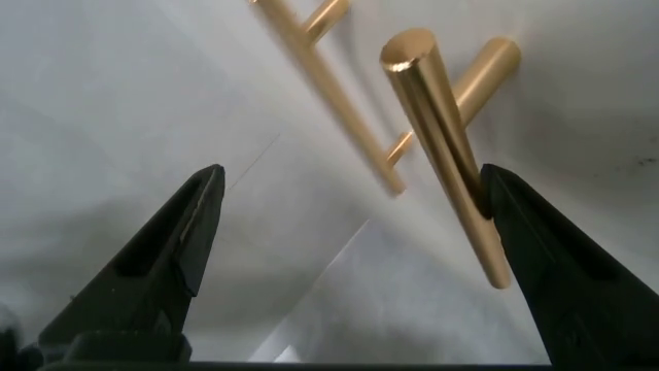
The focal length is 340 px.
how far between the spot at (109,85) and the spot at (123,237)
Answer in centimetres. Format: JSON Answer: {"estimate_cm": 24.8}
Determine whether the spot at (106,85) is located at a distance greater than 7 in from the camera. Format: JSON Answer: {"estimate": true}
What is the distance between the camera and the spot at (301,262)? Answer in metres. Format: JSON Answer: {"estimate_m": 0.818}
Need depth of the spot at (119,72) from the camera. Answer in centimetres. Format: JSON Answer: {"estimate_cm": 43.3}
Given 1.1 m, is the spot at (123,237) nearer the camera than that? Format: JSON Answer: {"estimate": true}
